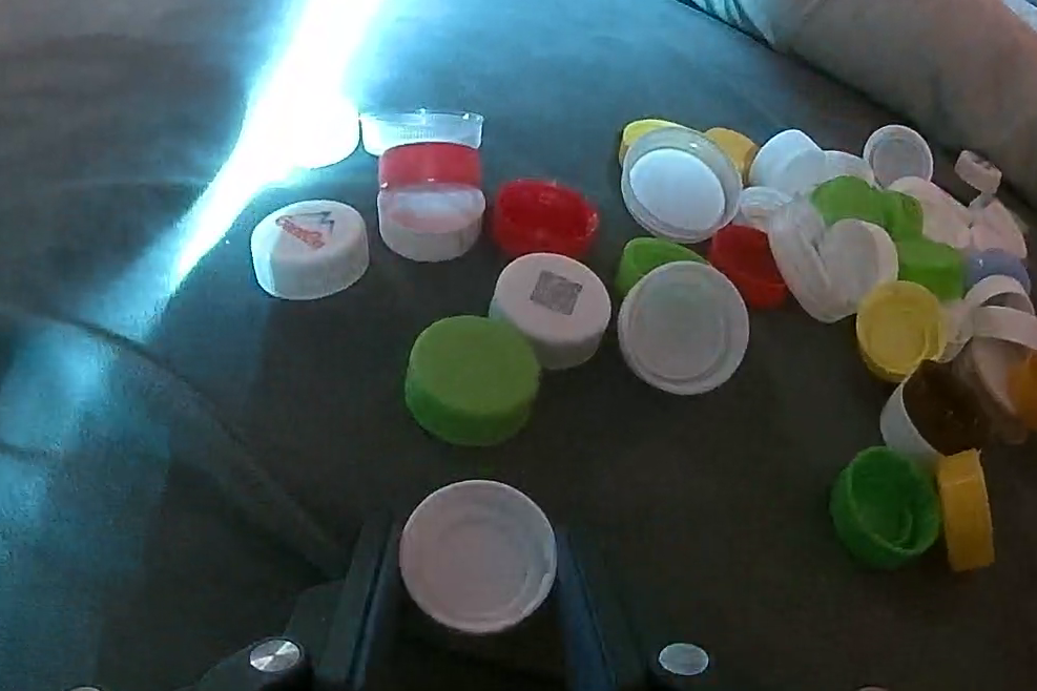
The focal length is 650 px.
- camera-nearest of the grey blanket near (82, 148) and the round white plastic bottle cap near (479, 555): round white plastic bottle cap
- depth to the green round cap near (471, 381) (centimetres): 13.5
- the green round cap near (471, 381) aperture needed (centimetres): 2.8
